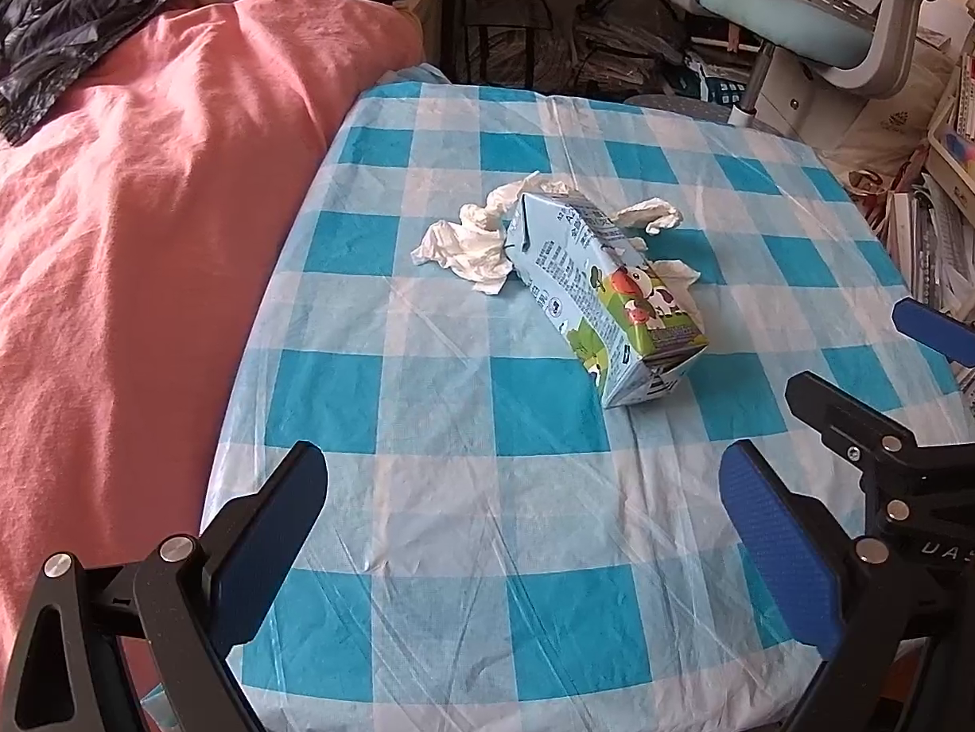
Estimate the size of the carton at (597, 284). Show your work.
Physical size ≈ 12.6 cm
Edges: (539, 192), (667, 392)
Size in the image = √((667 − 539)² + (392 − 192)²) = 237 px
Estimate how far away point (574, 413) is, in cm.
24.3
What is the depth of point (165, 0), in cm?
37.0
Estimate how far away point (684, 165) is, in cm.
41.1
